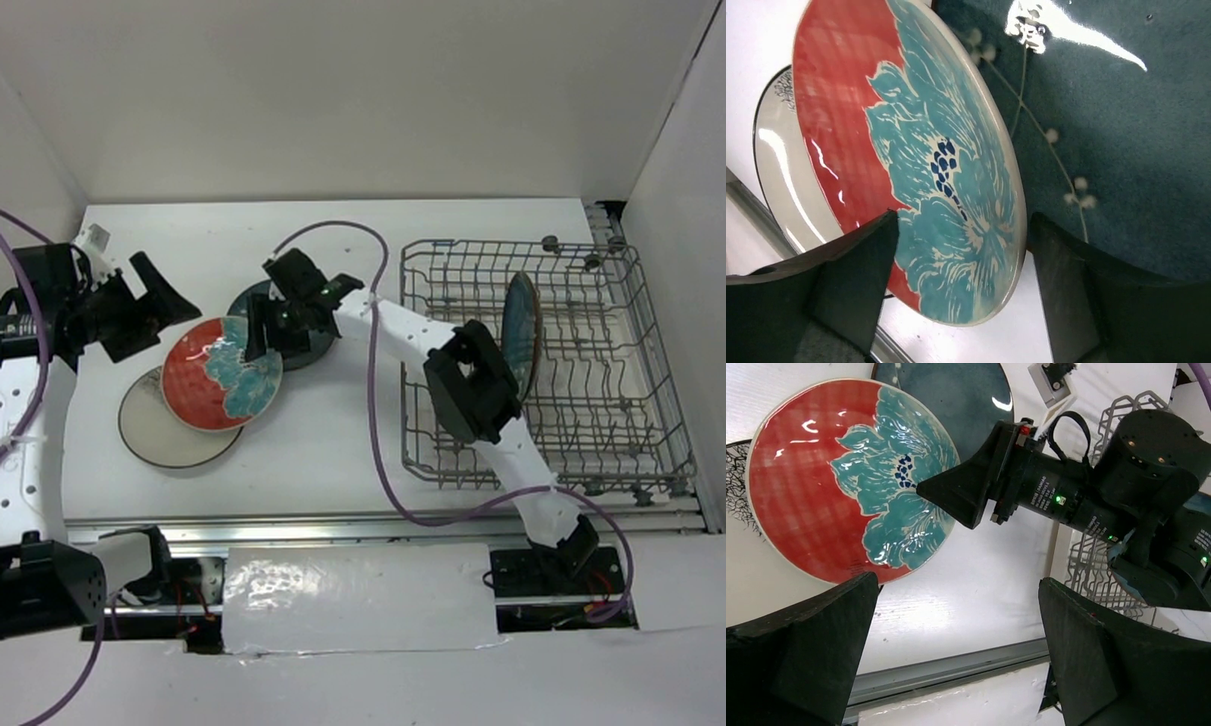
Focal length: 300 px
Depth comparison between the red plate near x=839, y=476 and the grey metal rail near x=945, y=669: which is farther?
grey metal rail
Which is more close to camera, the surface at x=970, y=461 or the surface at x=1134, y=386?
surface at x=970, y=461
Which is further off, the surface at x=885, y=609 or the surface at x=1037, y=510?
surface at x=885, y=609
